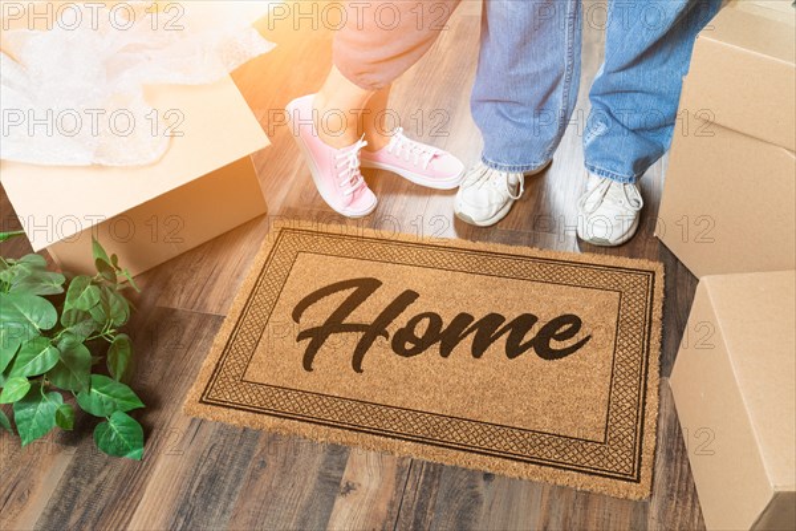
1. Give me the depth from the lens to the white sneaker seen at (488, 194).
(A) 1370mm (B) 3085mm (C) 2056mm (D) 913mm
C
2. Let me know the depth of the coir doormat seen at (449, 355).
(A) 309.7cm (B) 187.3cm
B
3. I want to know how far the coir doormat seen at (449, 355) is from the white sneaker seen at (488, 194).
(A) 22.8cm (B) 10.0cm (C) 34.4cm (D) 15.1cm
C
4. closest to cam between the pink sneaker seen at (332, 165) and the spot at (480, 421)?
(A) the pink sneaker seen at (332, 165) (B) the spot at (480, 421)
B
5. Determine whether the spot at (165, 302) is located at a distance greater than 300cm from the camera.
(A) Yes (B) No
B
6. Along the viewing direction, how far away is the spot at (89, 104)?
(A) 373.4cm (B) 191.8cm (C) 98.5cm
B
